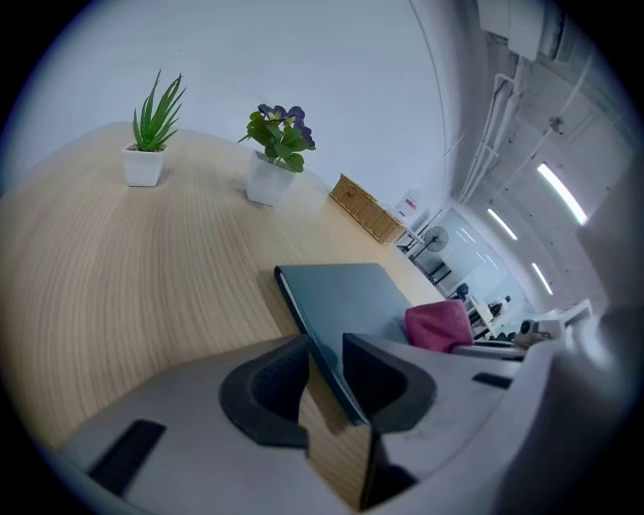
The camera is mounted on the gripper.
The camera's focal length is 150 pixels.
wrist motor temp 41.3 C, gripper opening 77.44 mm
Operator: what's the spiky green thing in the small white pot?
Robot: An aloe-like potted plant
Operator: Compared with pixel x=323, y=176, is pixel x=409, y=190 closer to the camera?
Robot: No.
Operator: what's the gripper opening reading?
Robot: 77.44 mm
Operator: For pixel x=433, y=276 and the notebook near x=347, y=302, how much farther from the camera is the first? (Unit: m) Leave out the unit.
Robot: 3.61
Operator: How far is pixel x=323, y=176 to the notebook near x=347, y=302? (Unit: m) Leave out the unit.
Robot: 1.08
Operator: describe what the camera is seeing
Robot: A gripper is over a wooden table with a dark notebook, a maroon cloth, two small potted plants and a wicker basket, with a bright workspace in the background.
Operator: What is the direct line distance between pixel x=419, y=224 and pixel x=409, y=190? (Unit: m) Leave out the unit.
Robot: 1.92
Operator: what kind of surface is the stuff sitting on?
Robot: A light wood-grain tabletop
